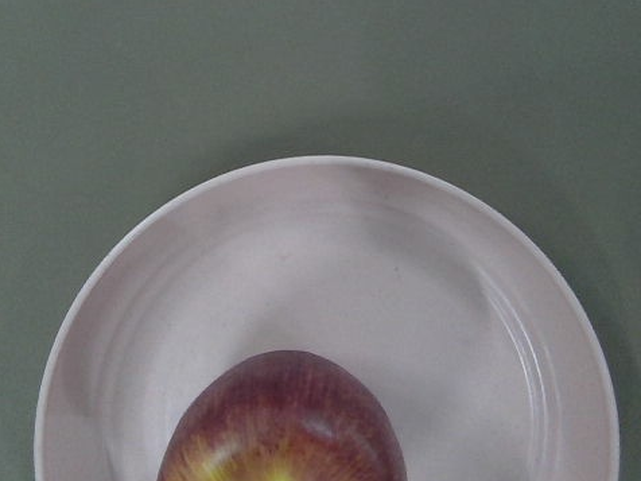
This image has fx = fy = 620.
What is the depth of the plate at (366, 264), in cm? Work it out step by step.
Real span ≈ 18.7 cm
Edges: (58, 335), (594, 335)
Span in pixels = 594 - 58 = 536 px
Depth = focal length * real span / span in pixels = 620 * 18.7 / 536 = 21.6 cm
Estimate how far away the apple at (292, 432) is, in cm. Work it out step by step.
Real span ≈ 6.4 cm
Edges: (175, 432), (392, 432)
Span in pixels = 392 - 175 = 217 px
Depth = focal length * real span / span in pixels = 620 * 6.4 / 217 = 18.3 cm
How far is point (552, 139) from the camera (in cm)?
24.2
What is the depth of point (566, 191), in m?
0.242
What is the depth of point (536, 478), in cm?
23.3
